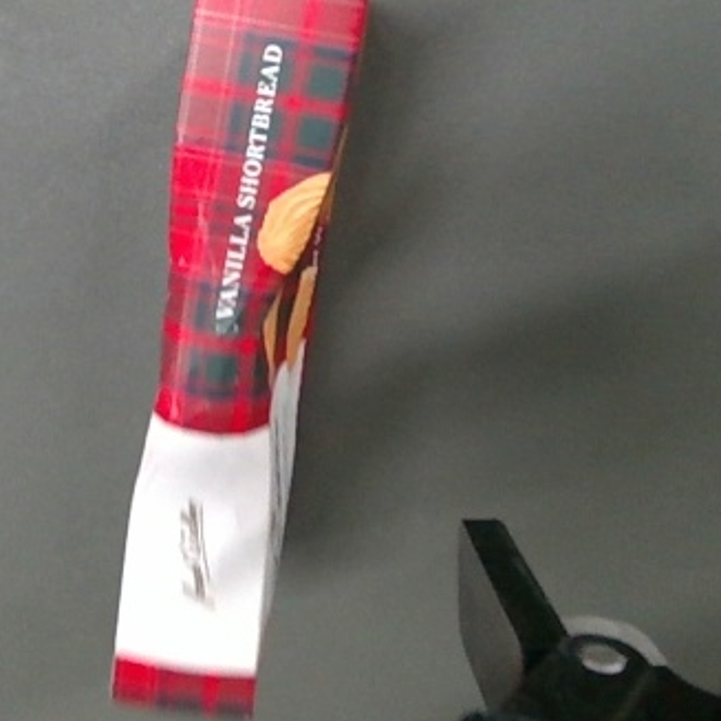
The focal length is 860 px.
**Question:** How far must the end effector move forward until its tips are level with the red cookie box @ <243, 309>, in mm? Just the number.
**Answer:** 46

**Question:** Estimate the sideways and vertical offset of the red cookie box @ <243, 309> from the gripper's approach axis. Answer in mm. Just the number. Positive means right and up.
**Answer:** 7, 32

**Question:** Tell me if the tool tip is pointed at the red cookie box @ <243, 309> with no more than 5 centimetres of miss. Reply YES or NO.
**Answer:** YES

